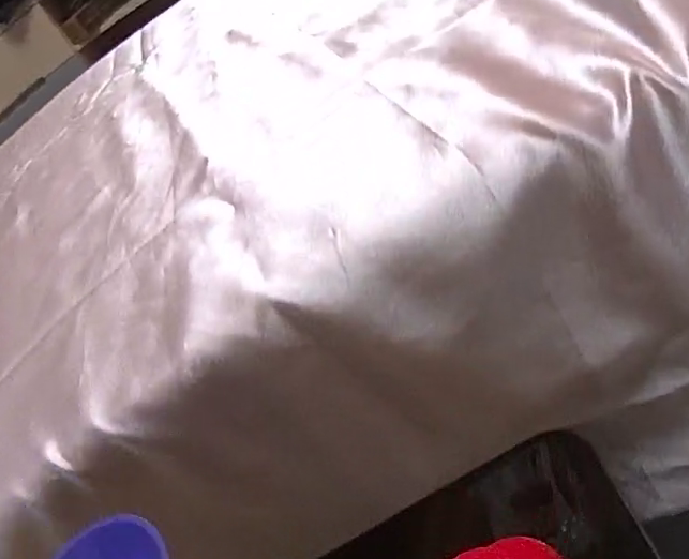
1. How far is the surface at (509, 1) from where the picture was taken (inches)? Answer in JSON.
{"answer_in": 11.5}
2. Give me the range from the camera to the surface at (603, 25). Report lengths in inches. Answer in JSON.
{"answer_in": 9.5}
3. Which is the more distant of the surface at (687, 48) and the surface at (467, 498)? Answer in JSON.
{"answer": "surface at (467, 498)"}
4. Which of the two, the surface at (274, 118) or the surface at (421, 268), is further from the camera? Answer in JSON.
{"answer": "surface at (274, 118)"}
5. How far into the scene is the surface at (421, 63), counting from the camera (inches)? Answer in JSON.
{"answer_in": 11.2}
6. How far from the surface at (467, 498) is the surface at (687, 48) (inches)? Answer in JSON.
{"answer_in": 9.4}
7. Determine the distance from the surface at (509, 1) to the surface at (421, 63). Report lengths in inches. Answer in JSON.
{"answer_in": 2.3}
